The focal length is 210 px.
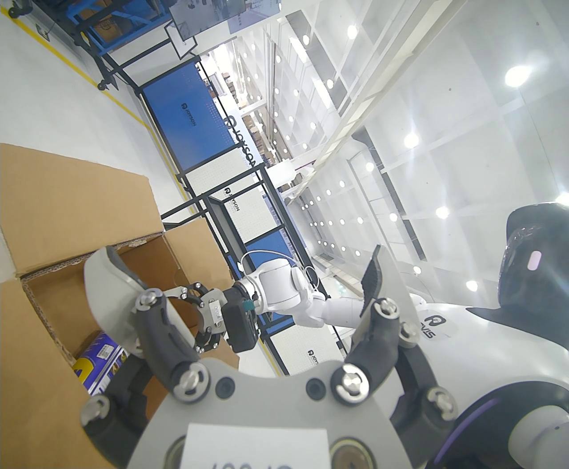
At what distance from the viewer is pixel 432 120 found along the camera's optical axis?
4742 millimetres

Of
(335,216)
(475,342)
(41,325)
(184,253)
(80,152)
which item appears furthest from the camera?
(335,216)

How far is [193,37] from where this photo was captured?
2398 mm

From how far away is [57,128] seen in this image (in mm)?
1289

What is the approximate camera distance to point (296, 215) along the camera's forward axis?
751.9 cm

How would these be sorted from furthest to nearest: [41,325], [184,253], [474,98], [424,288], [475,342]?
1. [424,288]
2. [474,98]
3. [184,253]
4. [475,342]
5. [41,325]

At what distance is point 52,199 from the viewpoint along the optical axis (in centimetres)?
20.8

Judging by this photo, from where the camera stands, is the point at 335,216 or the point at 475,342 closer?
the point at 475,342

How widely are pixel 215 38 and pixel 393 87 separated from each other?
14.747 feet

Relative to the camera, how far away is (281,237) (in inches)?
127.60

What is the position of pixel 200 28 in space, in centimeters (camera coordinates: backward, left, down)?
(-216.4, 78.1, -227.8)

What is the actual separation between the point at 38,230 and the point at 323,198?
766.0 cm

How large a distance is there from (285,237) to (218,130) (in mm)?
1889

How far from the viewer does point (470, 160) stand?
450.4 centimetres

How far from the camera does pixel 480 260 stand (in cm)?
480.8

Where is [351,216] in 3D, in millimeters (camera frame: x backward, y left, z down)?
(-7335, -2735, -752)

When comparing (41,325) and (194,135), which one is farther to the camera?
(194,135)

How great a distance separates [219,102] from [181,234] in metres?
3.354

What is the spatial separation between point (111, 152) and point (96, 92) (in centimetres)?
77.1

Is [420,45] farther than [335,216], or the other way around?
[335,216]

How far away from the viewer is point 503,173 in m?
4.054

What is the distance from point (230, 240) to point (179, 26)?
2.437m

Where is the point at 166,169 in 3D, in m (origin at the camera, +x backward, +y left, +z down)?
(-2.901, 1.466, -0.945)
